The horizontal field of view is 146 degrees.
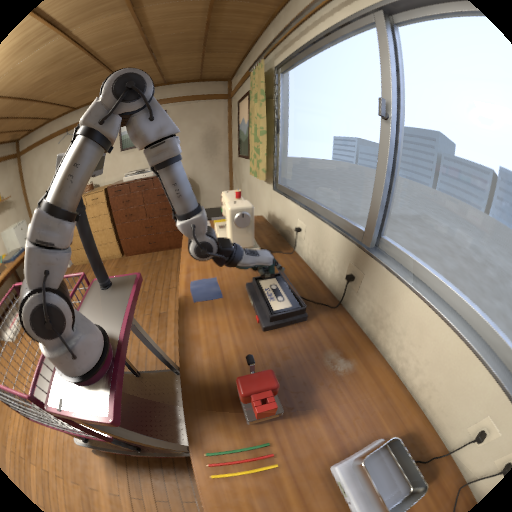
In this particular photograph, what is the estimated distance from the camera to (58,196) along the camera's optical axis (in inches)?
7.80

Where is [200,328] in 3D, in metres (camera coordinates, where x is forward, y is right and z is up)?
(0.632, -0.188, -0.246)

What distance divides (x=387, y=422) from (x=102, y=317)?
840 mm

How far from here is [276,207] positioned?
4.182 ft

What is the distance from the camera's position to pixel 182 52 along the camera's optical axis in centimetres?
103.8

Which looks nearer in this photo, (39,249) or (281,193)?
(39,249)

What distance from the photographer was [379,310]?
0.533 m

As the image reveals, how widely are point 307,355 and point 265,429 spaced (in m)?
0.258

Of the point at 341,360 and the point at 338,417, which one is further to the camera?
the point at 341,360

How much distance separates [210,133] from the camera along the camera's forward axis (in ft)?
7.466

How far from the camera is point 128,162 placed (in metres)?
2.121

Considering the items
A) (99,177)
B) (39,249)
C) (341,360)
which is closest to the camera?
(39,249)

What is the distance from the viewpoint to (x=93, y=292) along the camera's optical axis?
1.707 ft

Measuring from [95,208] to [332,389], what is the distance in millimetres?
2826

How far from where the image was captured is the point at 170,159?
0.330m

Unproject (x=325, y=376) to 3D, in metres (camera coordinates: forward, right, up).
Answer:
(0.475, 0.198, -0.343)

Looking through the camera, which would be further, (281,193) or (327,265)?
(281,193)

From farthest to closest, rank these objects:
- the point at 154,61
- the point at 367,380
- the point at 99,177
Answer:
1. the point at 99,177
2. the point at 154,61
3. the point at 367,380

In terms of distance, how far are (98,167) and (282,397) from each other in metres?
0.804

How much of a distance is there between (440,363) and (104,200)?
117.04 inches

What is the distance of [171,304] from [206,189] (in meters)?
1.703

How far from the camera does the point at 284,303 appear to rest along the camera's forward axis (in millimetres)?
666

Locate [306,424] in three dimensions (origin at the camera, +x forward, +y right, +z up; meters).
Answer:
(0.358, 0.124, -0.413)
